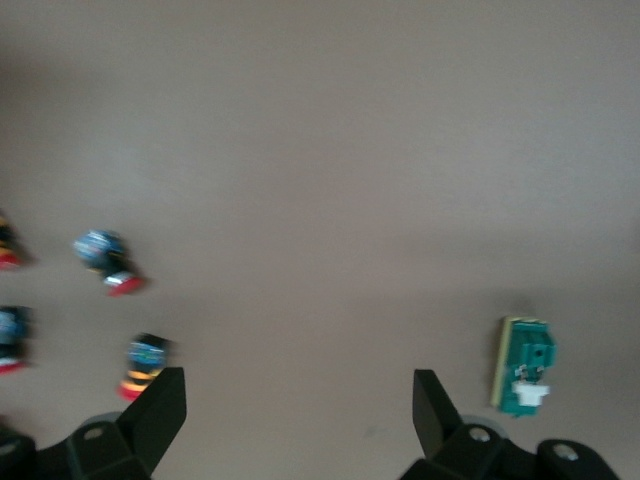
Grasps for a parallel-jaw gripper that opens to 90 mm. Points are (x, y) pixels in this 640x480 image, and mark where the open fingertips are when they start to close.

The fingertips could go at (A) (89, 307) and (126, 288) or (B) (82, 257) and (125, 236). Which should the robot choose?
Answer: B

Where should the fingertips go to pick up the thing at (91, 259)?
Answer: [[94, 273], [131, 252]]

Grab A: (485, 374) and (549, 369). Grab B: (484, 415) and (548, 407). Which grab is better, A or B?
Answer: A

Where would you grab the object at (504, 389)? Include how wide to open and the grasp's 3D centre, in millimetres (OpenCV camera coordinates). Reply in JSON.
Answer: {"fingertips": [[489, 375], [545, 377]], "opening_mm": 74, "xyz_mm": [250, 170, 496]}

